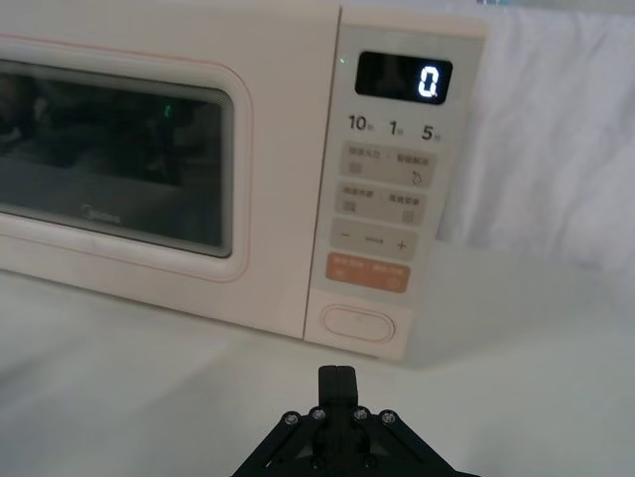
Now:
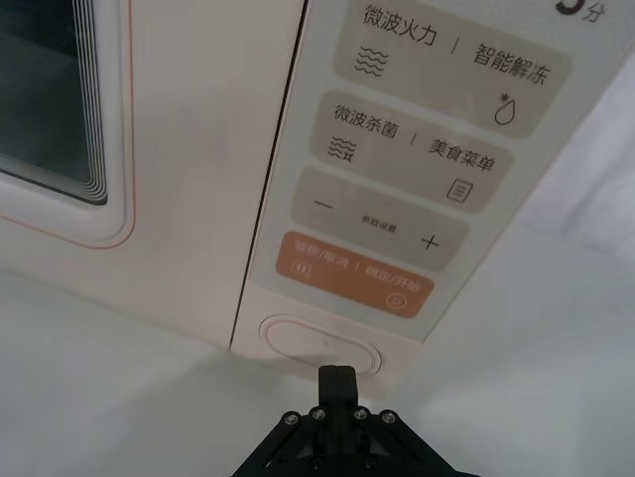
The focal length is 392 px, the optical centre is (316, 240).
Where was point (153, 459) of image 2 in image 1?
[269, 398]
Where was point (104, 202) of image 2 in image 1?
[230, 255]
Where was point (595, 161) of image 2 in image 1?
[557, 198]
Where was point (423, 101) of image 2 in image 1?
[380, 180]
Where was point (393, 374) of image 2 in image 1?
[403, 335]
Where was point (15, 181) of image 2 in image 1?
[180, 252]
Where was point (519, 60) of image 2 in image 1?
[415, 157]
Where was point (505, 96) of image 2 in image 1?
[414, 172]
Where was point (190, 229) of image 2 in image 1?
[278, 261]
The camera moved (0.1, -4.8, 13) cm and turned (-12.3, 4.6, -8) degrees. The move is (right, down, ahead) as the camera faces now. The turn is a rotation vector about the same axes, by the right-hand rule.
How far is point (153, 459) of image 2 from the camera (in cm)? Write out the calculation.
Match in image 1: (269, 398)
Lens distortion: small
Corrected for the turn = (269, 398) rotated by (12.3, -4.6, 8) degrees = (225, 299)
Disparity in y = 299 - 459 = -160 px
Pixels from centre = 299 - 240 = 59 px
Depth = (focal length × move down - pixels from centre × move ahead) / disparity = (392 × (-4.8) - 59 × 13) / (-160) = (-1881.6 - 767) / (-160) = -2648.6 / (-160) = 16.6 cm
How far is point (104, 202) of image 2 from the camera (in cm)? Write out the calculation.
Match in image 1: (230, 255)
Lens distortion: small
Corrected for the turn = (230, 255) rotated by (12.3, -4.6, 8) degrees = (199, 155)
Disparity in x = 199 - 104 = 95 px
Pixels from centre = 199 - 316 = -117 px
Depth = (focal length × move right - pixels from centre × move ahead) / disparity = (392 × 0.1 - (-117) × 13) / 95 = (39.2 - (-1521)) / 95 = 1560.2 / 95 = 16.4 cm
